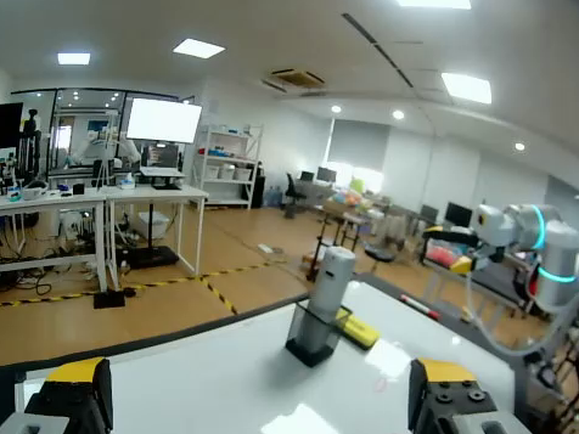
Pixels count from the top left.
Given the probe at 331,282 and the surface at 307,103, return the one closer to the camera.
probe at 331,282

If you measured from the camera, would the surface at 425,88 or the surface at 218,298 be closer?
surface at 218,298

distance the probe at 331,282 and the surface at 194,94
(in centimeters) No need to be exact.
528

How far is the surface at 297,243 from the surface at 239,38 (centimeters)? No need to be exact.
293

whats closer to the camera the surface at 217,174 or the surface at 297,243
surface at 297,243

How far is the surface at 194,94 from me, looking through this camera (centimeters)? No need to be exact.
453

